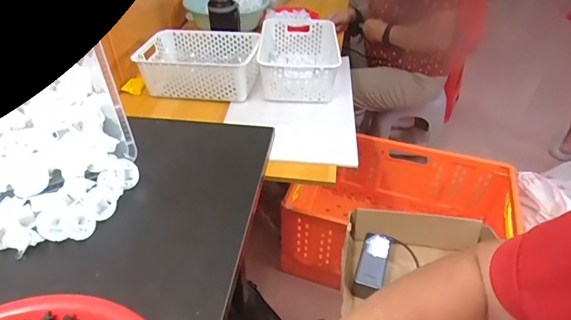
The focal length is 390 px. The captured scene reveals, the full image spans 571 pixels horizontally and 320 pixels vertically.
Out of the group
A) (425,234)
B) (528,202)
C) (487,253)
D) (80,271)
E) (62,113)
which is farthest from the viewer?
(528,202)

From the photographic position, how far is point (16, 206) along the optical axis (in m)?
0.38

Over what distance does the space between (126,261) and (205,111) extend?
0.68 meters

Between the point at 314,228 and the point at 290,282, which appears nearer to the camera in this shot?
the point at 314,228

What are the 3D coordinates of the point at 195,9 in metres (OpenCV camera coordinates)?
(-0.298, -0.499, 1.285)

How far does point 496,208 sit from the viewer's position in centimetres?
125.8

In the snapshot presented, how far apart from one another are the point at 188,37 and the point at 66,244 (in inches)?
34.22

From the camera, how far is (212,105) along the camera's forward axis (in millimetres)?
1013

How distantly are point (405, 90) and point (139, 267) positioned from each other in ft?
3.89

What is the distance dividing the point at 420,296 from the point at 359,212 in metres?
0.56

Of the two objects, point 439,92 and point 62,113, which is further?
point 439,92

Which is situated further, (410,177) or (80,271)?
(410,177)

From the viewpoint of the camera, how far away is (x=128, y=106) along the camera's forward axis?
1022 millimetres

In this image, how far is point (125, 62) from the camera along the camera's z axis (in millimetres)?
1063

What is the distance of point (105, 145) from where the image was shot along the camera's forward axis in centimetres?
45.4

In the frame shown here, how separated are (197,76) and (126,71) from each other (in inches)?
9.30

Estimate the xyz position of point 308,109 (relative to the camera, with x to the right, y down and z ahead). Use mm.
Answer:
(61, -133, 1016)

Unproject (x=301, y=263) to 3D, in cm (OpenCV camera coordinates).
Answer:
(4.7, 30.5, 114.5)

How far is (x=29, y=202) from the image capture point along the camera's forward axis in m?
0.39

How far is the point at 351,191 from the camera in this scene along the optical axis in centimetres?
142.5

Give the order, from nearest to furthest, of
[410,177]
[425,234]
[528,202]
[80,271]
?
[80,271], [425,234], [528,202], [410,177]

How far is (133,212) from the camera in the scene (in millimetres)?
401

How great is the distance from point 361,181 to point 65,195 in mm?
1110
